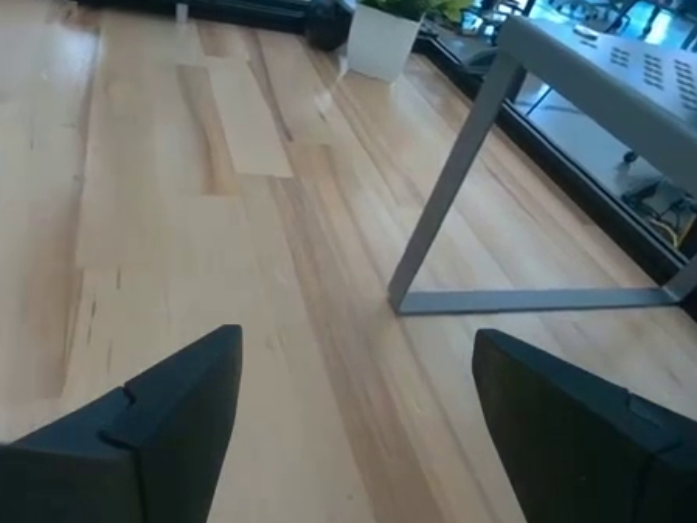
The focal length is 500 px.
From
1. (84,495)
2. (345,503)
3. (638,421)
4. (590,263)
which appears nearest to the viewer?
(84,495)

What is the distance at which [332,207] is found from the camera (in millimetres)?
338

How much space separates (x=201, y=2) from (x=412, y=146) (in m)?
0.291

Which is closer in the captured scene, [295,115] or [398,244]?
[398,244]

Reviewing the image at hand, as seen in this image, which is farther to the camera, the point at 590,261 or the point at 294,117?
the point at 294,117

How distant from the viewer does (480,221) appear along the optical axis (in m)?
0.378

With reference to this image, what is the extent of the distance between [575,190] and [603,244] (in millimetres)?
66

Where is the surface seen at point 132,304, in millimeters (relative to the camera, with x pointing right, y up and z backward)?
(-101, -20, -232)

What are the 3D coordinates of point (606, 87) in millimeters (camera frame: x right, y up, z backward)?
(75, 51, -151)

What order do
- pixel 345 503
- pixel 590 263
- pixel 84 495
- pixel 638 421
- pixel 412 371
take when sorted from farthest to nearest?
pixel 590 263 → pixel 412 371 → pixel 345 503 → pixel 638 421 → pixel 84 495

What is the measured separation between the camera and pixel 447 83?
594 millimetres

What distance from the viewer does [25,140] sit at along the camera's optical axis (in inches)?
11.93

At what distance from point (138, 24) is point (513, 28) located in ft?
1.412

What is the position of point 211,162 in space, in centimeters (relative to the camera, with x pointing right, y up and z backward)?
(-9.3, 6.7, -34.0)

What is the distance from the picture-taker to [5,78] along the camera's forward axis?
34.9 centimetres

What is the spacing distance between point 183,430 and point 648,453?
0.060 m

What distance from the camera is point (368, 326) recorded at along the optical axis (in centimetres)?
26.4

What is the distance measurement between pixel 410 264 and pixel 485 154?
9.69 inches

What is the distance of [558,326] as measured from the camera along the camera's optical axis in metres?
0.308

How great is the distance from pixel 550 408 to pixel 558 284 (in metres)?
0.281

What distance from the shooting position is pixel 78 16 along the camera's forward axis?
467mm

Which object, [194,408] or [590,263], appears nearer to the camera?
[194,408]

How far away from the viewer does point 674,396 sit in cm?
29.0
